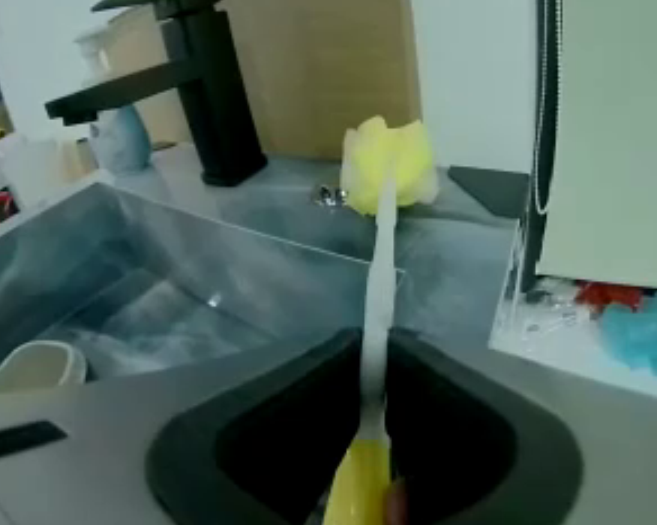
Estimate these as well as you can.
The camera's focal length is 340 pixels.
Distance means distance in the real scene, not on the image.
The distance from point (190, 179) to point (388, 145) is 23.4 cm.
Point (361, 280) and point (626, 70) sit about 39.0 cm from each other.
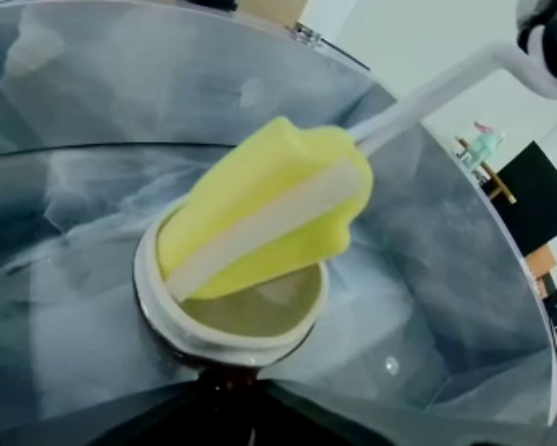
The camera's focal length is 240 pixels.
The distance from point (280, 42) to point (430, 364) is 34.1 cm.
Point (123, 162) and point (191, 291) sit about 17.7 cm from each other.
